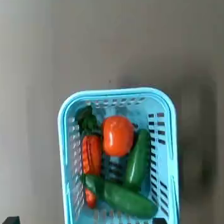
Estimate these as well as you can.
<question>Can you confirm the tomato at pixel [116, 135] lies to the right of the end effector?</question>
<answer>Yes</answer>
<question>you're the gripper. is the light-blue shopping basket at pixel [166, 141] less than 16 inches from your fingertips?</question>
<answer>Yes</answer>
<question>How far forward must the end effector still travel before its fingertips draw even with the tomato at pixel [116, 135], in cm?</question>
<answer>33.4 centimeters</answer>
